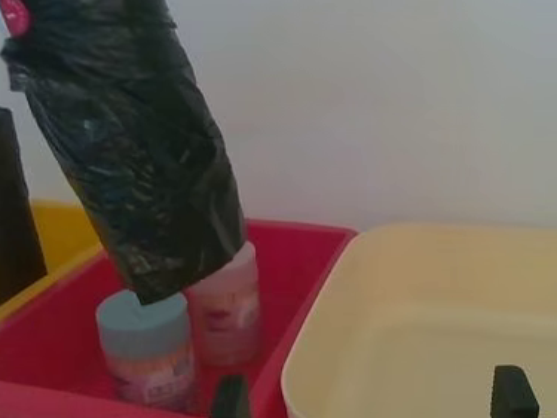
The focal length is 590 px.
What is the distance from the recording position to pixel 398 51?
1.491 feet

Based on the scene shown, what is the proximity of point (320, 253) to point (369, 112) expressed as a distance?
12.3 centimetres

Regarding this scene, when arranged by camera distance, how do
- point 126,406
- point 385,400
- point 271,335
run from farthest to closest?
point 271,335
point 385,400
point 126,406

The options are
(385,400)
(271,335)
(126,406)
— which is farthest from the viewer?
(271,335)

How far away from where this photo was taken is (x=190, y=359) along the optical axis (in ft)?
1.090

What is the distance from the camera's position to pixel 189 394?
0.336 metres

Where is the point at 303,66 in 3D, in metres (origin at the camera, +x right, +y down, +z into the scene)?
(0.022, -0.115, 0.483)

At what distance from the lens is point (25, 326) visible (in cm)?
35.6

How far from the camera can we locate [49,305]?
0.374 meters

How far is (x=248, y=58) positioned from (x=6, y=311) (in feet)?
0.874

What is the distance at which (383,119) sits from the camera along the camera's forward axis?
0.477 meters

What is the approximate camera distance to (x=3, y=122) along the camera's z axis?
1.467ft

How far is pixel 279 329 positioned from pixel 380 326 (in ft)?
0.253

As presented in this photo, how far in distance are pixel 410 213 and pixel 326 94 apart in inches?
4.82

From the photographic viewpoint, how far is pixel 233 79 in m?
0.506

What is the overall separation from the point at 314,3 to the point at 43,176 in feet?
1.046

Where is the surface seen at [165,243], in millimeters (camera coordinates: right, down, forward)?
(-37, 12, 199)

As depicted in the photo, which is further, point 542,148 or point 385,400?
point 542,148

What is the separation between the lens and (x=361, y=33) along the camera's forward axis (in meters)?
0.459

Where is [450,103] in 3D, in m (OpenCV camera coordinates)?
(0.136, -0.083, 0.455)

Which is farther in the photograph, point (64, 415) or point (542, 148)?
point (542, 148)

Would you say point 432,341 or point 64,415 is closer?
point 64,415

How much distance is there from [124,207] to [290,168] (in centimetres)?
33.2
